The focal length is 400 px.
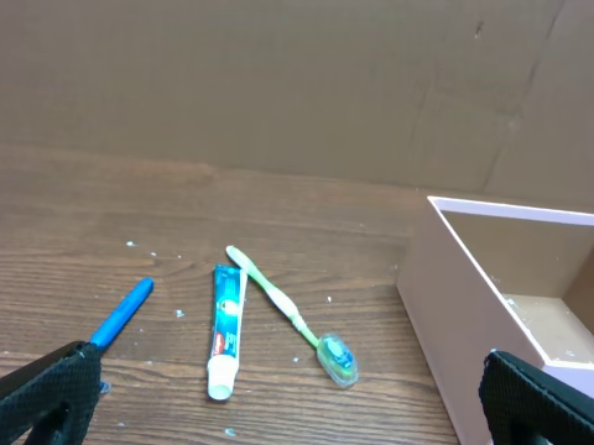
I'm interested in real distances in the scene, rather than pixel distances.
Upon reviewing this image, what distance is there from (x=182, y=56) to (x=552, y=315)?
0.53 m

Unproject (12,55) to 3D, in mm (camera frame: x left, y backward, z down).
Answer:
(373, -516, -221)

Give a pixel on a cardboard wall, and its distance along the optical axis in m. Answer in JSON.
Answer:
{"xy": [261, 74], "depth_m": 0.549}

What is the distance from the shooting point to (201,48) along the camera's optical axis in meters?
0.53

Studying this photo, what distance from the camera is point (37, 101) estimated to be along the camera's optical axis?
1.803ft

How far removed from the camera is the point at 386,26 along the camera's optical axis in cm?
52.7

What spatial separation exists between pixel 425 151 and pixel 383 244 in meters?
0.22

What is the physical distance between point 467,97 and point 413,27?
12.9 centimetres

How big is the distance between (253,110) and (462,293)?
0.40 meters

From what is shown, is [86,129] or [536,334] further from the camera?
[86,129]

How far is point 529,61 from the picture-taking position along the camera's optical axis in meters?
0.56

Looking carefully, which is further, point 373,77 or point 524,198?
point 524,198

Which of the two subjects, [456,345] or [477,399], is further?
[456,345]

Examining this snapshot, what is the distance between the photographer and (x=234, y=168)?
2.004 ft

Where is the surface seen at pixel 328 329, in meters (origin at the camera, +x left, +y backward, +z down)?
(-0.027, -0.346, 0.092)

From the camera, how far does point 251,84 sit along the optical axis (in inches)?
21.84

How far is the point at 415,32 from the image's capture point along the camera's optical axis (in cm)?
53.3

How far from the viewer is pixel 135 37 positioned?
515 millimetres
